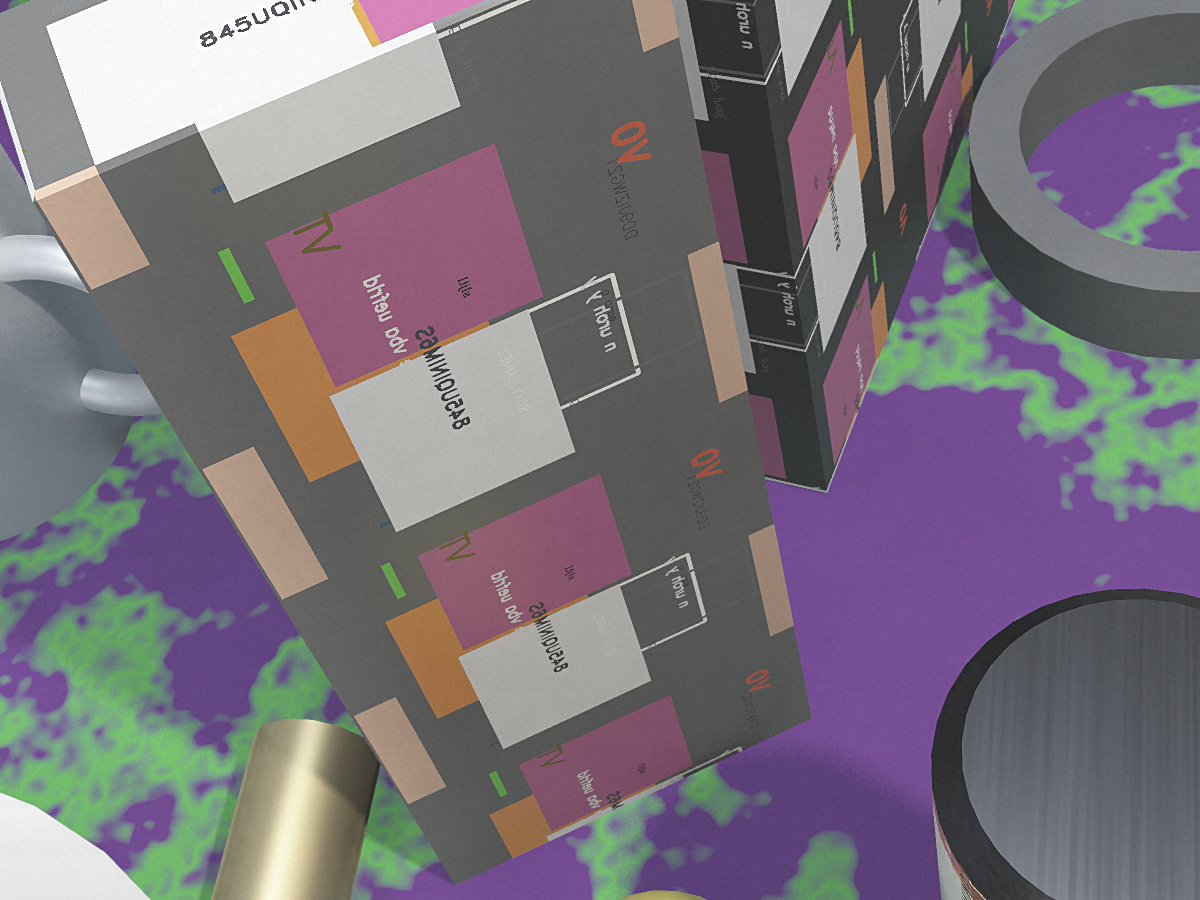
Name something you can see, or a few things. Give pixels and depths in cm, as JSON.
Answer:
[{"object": "mug", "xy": [53, 372], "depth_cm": 44.2}]

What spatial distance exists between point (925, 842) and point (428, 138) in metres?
0.20

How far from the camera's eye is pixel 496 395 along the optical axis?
280 millimetres

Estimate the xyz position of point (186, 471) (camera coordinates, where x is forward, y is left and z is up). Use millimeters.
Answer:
(465, 101, -5)

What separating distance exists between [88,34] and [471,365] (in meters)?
0.07

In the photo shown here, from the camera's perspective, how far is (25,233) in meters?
0.43

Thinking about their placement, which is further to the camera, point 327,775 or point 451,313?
point 327,775

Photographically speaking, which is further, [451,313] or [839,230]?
[839,230]

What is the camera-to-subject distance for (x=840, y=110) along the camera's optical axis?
1.220ft

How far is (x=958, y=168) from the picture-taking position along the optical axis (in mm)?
477

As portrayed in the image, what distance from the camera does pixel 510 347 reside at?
0.899 feet

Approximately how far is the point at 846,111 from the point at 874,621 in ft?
0.36

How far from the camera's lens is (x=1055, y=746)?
0.24 metres

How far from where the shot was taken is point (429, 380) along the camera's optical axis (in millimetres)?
272

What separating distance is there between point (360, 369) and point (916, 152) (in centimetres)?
21.1

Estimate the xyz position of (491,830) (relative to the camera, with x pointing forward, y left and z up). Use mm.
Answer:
(377, 22, -76)

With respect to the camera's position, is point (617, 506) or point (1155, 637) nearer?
point (1155, 637)

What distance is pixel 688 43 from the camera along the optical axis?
0.32 m
